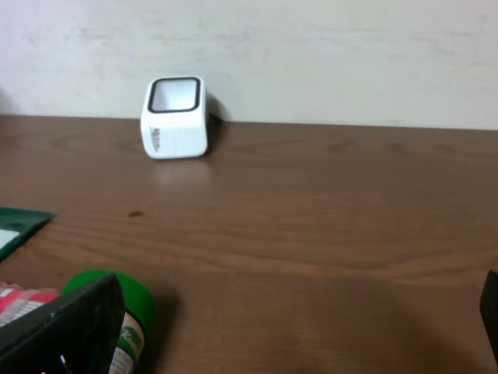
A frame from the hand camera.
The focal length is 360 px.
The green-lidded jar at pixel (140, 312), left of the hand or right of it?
Left.
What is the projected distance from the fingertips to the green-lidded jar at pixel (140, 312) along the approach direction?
10 cm.
